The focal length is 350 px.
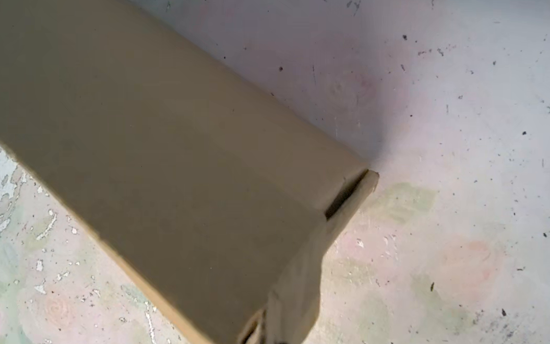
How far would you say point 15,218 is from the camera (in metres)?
0.39

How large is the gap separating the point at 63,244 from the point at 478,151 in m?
0.39

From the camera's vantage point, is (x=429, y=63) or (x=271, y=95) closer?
(x=429, y=63)

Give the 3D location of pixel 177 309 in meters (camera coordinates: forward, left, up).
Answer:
(0.081, 0.022, -0.030)

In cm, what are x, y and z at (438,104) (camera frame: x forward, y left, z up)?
(25.8, -11.8, 4.6)

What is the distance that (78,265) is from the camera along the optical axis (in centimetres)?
36.6

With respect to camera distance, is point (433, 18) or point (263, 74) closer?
point (433, 18)

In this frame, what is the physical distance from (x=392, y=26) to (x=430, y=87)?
5.1 centimetres

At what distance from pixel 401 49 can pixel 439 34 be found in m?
0.03

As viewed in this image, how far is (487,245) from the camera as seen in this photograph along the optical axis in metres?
0.26

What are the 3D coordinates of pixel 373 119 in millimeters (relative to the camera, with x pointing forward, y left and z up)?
(271, -76, 38)

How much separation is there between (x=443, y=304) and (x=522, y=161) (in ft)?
0.36

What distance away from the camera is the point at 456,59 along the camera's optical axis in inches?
9.90

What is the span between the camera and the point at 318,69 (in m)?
0.28

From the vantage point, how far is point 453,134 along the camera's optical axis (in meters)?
0.26

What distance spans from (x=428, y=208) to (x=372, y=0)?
0.496 ft

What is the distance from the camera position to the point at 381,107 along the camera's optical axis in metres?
0.27

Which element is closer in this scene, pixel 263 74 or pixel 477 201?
pixel 477 201

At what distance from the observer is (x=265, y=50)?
28.9 centimetres

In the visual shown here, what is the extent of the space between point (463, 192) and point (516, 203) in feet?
0.11

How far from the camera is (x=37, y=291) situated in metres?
0.39
